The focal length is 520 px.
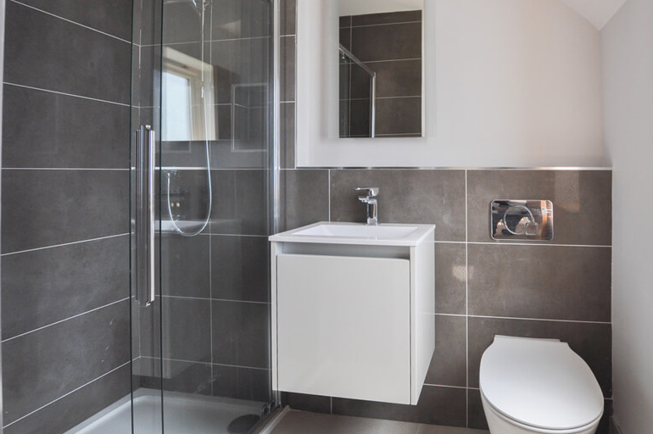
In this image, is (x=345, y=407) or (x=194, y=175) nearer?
(x=194, y=175)

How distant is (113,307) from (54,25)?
46.6 inches

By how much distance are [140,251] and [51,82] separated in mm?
1009

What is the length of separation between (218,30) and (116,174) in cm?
95

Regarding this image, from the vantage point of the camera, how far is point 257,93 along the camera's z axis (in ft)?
6.70

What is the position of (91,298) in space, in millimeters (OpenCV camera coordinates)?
(-989, 344, 2159)

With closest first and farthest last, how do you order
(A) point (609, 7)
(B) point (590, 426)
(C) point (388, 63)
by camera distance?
(B) point (590, 426) < (A) point (609, 7) < (C) point (388, 63)

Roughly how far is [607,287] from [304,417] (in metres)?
1.39

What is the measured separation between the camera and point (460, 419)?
222 centimetres

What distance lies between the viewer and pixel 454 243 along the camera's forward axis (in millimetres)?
2205

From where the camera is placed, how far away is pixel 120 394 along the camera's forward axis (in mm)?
2308

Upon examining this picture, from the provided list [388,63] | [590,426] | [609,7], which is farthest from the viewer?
[388,63]

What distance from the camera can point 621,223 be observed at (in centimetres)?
193

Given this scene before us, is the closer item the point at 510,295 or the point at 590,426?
the point at 590,426

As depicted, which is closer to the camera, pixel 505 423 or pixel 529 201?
pixel 505 423

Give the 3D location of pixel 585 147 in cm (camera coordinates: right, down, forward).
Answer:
(105, -28, 210)

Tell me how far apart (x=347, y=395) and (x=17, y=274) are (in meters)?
1.23

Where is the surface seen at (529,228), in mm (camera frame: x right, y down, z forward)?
(834, 47, 2128)

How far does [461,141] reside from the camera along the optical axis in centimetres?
222

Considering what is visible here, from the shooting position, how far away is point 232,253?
6.02 feet

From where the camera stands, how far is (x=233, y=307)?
1.84 metres

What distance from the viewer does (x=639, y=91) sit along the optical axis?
1678 mm

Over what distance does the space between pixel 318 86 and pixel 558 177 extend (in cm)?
110
